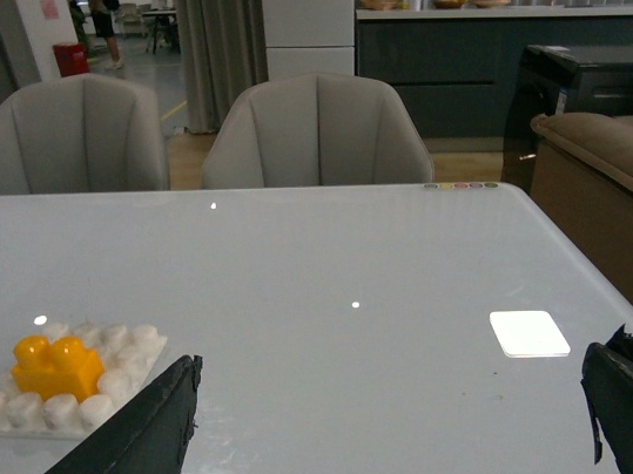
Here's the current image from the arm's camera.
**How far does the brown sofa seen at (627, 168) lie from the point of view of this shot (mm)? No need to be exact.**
1135 millimetres

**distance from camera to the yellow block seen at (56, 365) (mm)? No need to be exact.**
395 millimetres

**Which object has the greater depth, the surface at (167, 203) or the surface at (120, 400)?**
the surface at (167, 203)

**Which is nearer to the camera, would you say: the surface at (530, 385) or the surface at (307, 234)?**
the surface at (530, 385)

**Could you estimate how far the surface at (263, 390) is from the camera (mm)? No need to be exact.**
440 millimetres

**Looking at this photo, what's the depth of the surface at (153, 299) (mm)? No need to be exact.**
583 millimetres

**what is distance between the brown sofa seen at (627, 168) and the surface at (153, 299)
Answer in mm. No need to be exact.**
1149 millimetres

